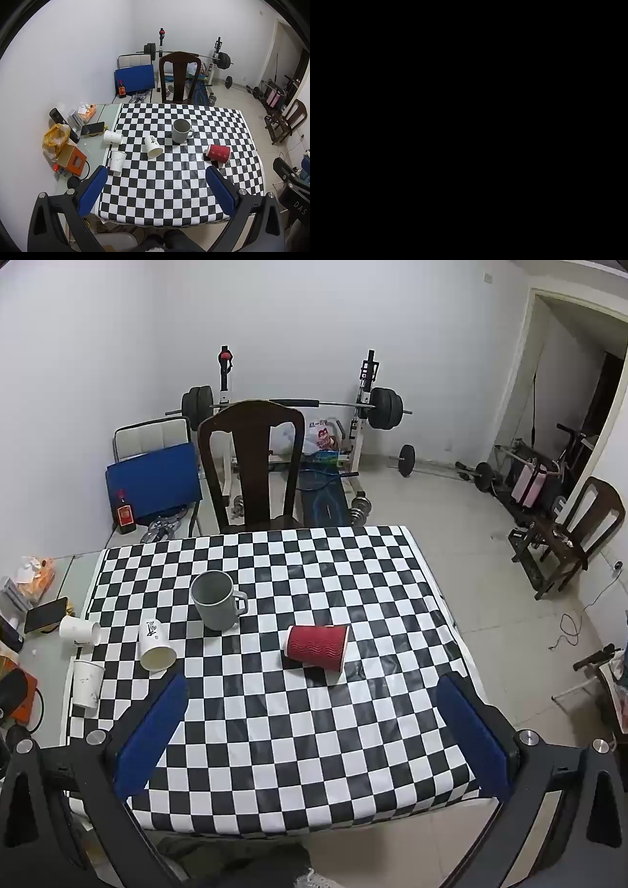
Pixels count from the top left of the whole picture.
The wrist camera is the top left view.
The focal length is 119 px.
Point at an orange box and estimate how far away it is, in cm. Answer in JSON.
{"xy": [72, 160], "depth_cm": 43.6}
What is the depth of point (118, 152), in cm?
50.7
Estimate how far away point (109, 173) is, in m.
0.514
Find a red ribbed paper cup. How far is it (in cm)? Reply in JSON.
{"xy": [219, 153], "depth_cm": 49.7}
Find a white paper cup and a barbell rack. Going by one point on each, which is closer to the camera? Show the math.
White paper cup: at (152, 146), depth ~ 52.7 cm
Barbell rack: at (216, 58), depth ~ 161.9 cm
Compare the depths: 52.7 < 161.9
Closer: white paper cup
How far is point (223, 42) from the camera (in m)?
1.549
